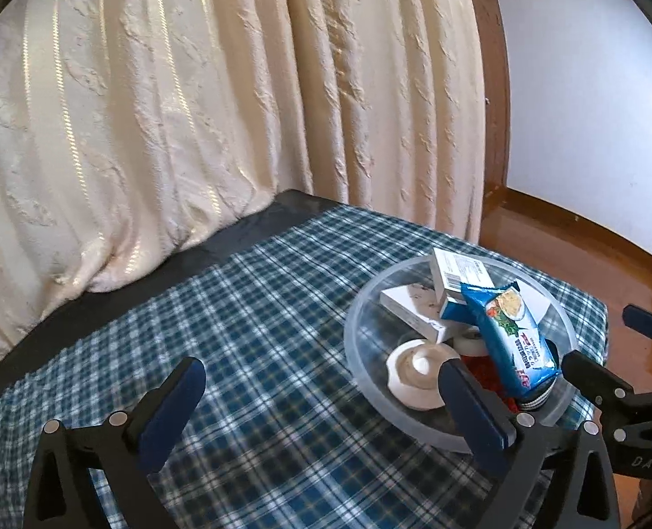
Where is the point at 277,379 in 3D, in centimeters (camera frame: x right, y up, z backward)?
(-4.4, -10.4, -23.5)

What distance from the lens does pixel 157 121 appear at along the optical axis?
1.071 feet

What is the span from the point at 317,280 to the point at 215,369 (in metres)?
0.163

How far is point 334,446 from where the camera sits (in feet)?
0.580

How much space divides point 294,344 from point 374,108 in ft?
2.495

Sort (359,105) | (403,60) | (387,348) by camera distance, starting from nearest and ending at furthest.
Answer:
(387,348), (359,105), (403,60)

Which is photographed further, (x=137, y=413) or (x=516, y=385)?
(x=516, y=385)

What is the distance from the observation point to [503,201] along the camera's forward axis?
84.61 inches

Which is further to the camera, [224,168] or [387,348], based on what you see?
[224,168]

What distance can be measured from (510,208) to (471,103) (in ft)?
5.261

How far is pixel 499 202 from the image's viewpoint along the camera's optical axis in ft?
6.900

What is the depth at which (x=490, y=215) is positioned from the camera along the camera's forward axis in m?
2.013

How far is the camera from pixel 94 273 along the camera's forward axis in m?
0.371

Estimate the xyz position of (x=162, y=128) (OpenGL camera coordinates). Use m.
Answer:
(-0.250, 0.215, -0.339)

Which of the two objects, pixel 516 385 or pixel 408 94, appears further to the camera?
pixel 408 94

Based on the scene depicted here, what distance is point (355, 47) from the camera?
0.532 metres

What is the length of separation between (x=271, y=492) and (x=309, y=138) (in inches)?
25.79

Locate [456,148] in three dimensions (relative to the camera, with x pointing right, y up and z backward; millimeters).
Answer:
(558, 502, -1022)

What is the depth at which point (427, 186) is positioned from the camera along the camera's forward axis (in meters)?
1.007

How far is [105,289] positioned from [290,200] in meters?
0.428

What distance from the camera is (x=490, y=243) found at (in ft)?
5.547

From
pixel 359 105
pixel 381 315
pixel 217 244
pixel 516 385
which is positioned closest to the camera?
pixel 516 385

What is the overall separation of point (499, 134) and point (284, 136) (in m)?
2.036
